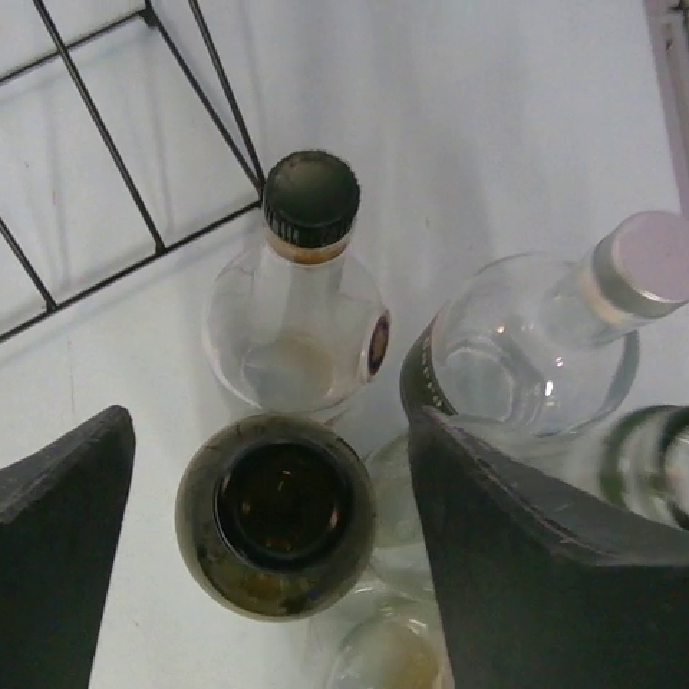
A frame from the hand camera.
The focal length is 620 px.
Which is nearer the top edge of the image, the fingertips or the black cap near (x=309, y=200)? The black cap near (x=309, y=200)
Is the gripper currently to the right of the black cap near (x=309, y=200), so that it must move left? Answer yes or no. No
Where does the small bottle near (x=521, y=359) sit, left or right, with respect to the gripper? Right
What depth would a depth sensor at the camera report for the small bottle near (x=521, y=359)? Roughly 27.1 centimetres
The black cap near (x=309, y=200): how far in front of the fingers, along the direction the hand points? Roughly 6.4 centimetres
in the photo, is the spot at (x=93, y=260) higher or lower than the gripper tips Higher
